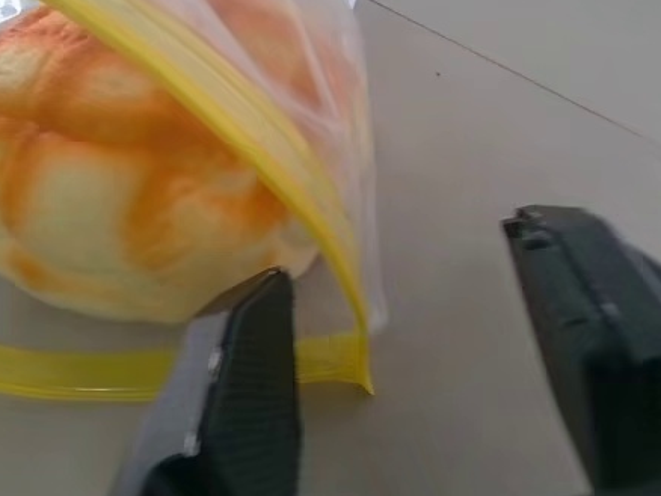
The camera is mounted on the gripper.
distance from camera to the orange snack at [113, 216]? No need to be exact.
roughly 10 cm
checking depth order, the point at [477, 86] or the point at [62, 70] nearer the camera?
the point at [62, 70]
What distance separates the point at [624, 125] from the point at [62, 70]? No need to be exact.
roughly 14 cm
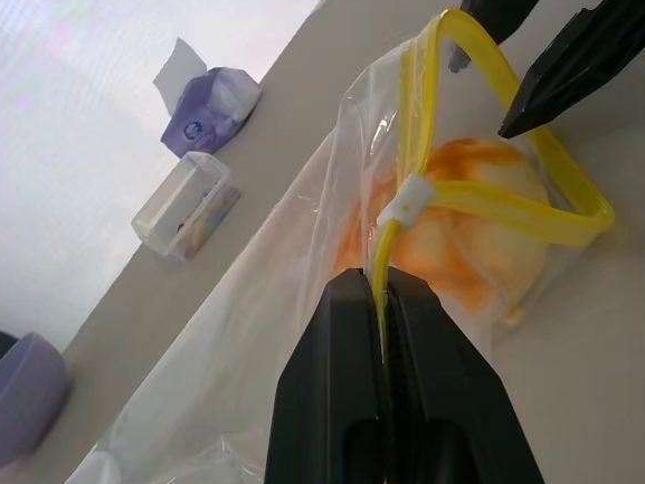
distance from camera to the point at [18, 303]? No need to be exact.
roughly 73 cm
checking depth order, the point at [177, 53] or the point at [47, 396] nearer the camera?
the point at [47, 396]
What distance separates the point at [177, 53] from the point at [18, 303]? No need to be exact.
roughly 50 cm
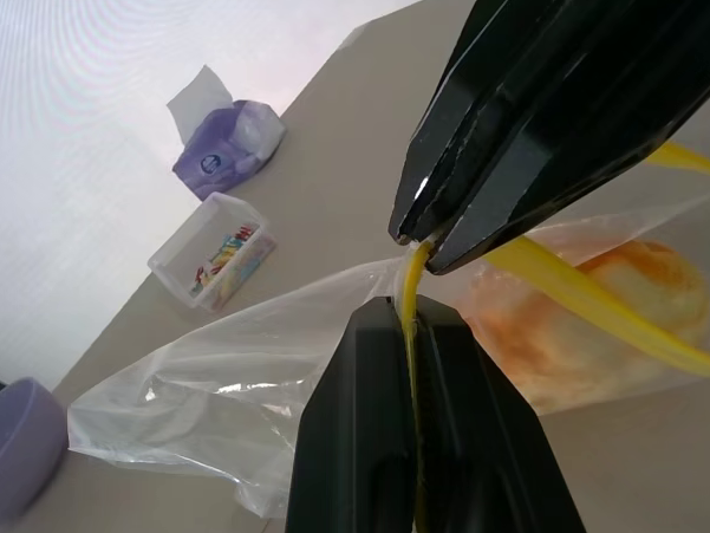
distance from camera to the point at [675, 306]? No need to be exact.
roughly 14 cm
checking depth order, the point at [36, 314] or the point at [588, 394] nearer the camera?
the point at [588, 394]
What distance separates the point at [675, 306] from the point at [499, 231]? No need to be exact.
roughly 11 cm
